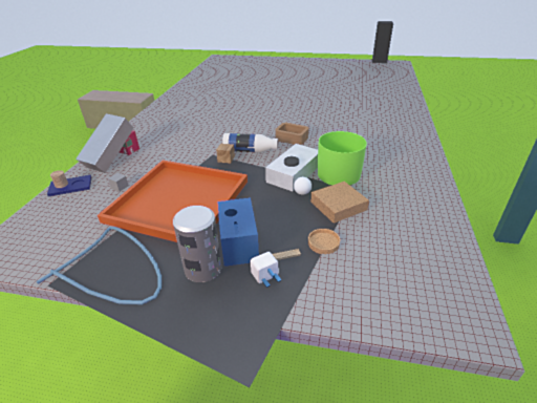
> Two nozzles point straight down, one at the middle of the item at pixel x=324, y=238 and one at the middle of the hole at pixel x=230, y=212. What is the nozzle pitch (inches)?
6.9 inches.
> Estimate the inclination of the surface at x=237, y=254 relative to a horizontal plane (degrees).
90°.
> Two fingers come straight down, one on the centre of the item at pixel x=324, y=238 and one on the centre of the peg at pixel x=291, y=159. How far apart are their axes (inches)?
9.5 inches.
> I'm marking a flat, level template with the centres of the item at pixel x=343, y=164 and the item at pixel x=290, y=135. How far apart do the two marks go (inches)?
9.0 inches.
